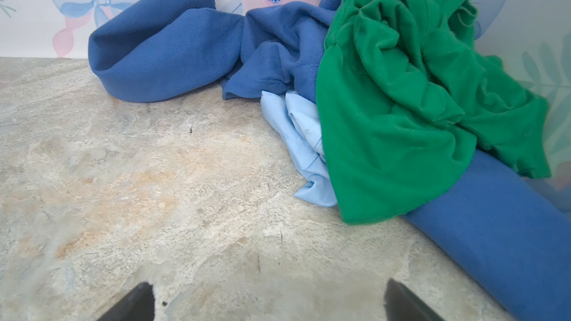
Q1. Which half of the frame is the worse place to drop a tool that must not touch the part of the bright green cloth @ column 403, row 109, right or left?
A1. right

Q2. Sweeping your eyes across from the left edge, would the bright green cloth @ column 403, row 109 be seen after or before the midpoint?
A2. after

